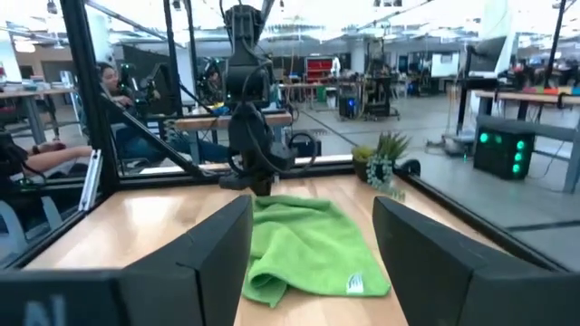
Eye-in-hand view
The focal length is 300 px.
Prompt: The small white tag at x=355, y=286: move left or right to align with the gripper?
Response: Left

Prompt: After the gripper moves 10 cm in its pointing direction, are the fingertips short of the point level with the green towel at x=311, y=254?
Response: Yes

